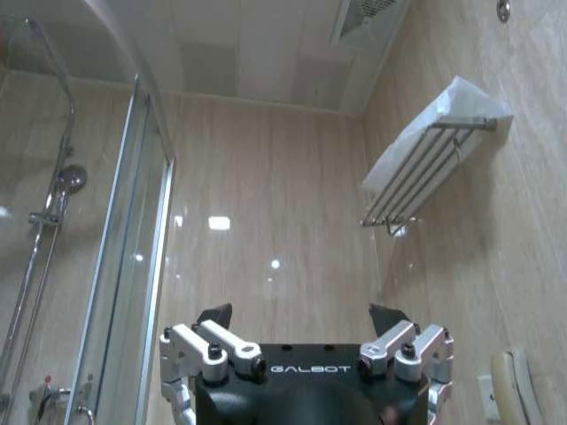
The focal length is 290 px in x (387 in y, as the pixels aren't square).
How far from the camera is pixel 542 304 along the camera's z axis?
0.69m

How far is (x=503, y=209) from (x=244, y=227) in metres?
1.04

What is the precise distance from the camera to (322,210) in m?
1.55

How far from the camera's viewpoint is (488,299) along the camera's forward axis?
2.753ft

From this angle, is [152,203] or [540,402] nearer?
[540,402]

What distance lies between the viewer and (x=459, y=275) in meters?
0.95

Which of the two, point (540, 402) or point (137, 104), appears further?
point (137, 104)

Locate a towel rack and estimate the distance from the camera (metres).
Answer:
[425,167], 0.974 metres

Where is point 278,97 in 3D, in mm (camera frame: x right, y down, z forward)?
(-37, -521, 1654)

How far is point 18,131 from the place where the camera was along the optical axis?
139.5 centimetres

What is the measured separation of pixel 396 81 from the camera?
4.488ft

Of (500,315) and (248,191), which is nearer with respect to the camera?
(500,315)

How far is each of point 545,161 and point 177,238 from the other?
4.412 feet

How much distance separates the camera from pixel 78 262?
4.161 ft

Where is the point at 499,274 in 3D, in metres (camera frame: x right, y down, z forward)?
(0.606, 0.117, 0.806)

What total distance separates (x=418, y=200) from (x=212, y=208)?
94.8cm

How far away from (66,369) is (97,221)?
1.572ft

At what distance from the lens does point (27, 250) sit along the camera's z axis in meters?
1.24
